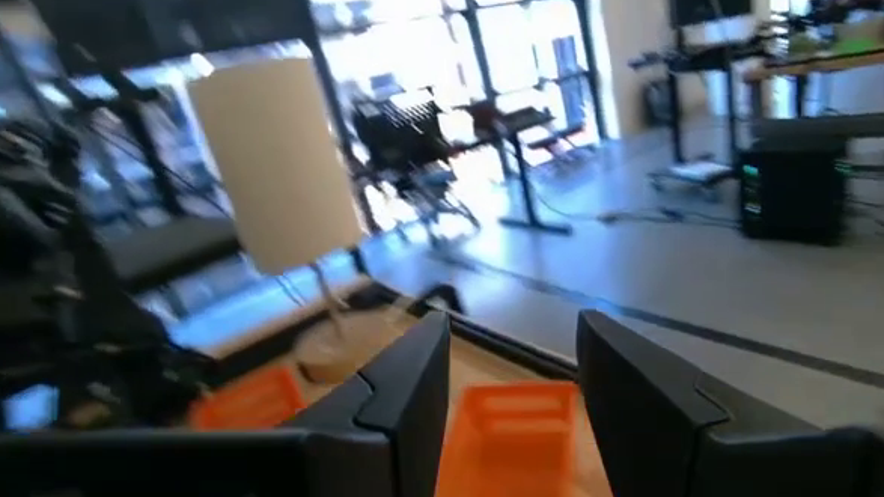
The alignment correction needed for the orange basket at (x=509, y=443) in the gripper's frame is 0.026 metres to the right and 0.295 metres down.
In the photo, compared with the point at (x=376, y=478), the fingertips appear higher.
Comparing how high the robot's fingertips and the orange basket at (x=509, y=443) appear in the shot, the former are higher.
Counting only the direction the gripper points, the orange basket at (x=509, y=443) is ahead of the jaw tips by 0.289 metres.
